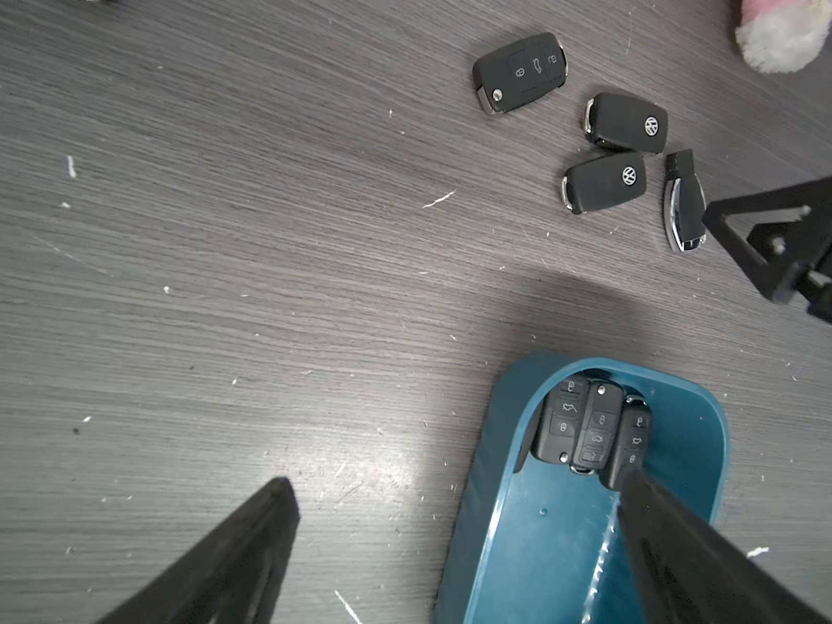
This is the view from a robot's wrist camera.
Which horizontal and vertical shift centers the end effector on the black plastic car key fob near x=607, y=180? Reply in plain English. 4.3in to the right and 1.9in up to line up with the black plastic car key fob near x=607, y=180.
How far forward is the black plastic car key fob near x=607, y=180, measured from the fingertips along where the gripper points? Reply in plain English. The black plastic car key fob near x=607, y=180 is 7.7in ahead.
